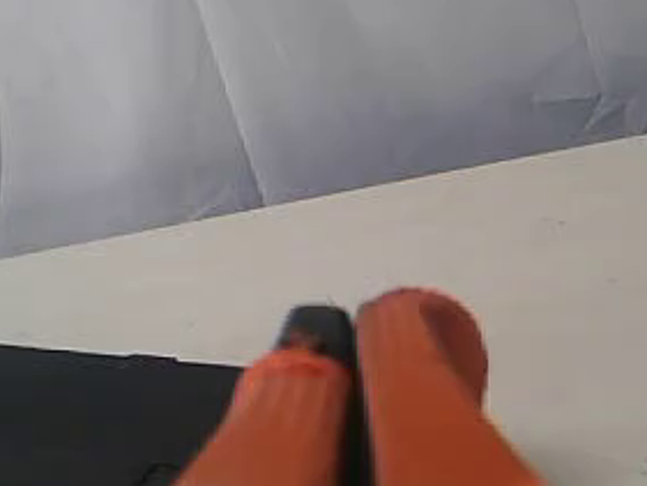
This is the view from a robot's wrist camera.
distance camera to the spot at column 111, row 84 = 29.5 in
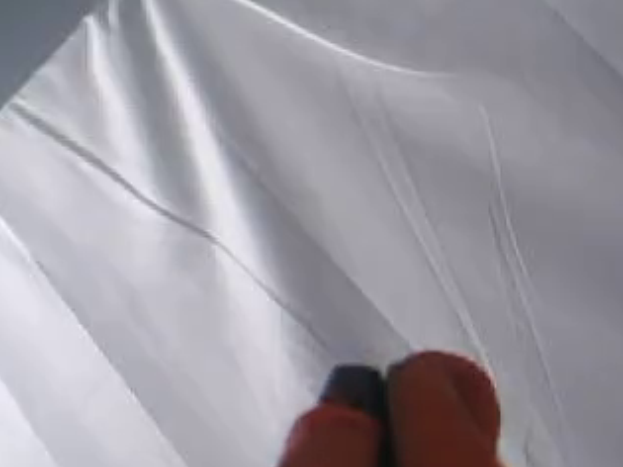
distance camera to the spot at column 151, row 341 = 20.2 in
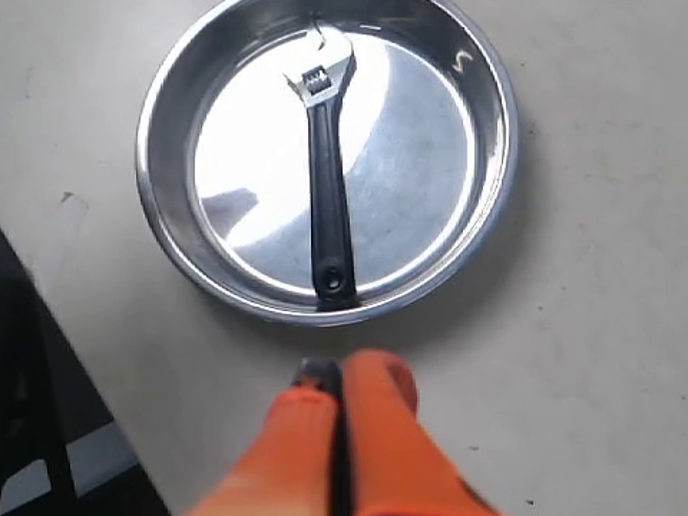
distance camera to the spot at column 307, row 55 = 18.7 in
